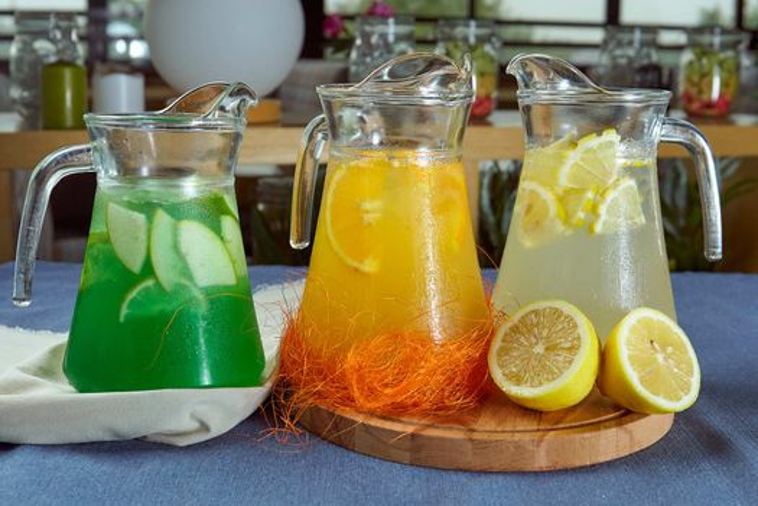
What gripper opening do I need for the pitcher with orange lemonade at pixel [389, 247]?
0.120 m

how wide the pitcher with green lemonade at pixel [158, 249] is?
0.175 m

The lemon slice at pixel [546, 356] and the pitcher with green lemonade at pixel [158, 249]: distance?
0.254 m

